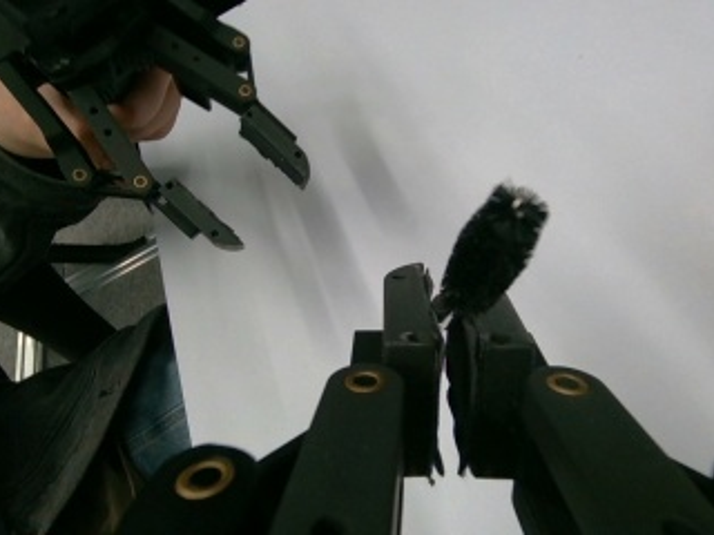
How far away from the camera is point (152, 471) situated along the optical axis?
0.363 meters

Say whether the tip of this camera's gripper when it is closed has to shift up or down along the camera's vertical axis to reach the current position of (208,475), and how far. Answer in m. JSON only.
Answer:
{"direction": "down", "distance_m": 0.016}

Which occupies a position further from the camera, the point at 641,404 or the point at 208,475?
the point at 641,404

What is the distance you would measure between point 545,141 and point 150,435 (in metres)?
0.347

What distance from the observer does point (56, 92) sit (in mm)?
220

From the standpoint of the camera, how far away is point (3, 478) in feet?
1.155

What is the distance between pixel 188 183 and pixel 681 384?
33.0 centimetres

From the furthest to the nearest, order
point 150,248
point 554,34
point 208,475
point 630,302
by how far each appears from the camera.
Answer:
point 150,248 → point 554,34 → point 630,302 → point 208,475

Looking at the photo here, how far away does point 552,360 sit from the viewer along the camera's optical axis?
20.9cm

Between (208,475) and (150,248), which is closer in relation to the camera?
(208,475)

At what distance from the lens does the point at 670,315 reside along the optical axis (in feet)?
0.651

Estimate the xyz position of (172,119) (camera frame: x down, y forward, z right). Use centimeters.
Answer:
(-8.2, 27.3, -10.1)

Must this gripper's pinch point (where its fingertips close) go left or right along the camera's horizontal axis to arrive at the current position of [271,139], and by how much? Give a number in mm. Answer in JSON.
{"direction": "left", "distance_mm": 54}

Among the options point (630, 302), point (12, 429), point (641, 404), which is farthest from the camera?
point (12, 429)

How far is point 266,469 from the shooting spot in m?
0.062

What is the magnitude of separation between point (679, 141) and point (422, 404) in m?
0.234

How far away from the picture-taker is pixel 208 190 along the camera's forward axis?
0.354 meters

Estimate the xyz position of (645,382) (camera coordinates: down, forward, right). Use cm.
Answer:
(4.7, 19.0, 11.8)

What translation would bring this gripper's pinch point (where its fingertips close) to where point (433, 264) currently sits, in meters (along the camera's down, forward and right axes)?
(-0.010, 0.143, 0.025)

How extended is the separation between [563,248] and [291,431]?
162 mm

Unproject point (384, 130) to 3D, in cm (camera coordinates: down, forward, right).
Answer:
(-9.0, 31.6, 1.9)

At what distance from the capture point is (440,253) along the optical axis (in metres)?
0.257

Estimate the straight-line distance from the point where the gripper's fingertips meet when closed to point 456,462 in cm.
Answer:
12.3

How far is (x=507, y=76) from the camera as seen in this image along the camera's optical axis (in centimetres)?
29.9

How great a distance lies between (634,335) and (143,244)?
4.203ft

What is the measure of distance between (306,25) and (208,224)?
0.272 m

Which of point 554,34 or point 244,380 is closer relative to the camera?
point 244,380
